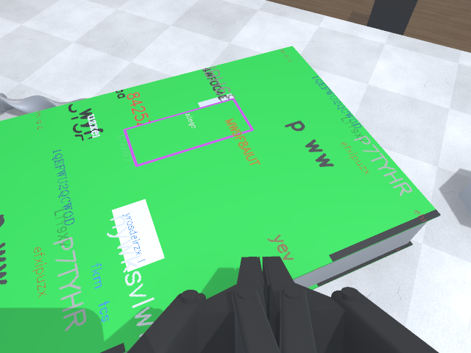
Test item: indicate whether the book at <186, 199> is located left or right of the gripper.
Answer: left
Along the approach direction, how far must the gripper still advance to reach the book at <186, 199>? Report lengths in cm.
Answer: ~3.7 centimetres
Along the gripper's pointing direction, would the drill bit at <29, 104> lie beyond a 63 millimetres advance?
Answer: yes
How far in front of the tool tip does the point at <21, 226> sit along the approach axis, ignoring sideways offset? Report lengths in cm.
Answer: ~2.8 centimetres
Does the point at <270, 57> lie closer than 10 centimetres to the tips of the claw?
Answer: no
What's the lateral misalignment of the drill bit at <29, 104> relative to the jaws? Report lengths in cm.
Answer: 13.5 centimetres to the left
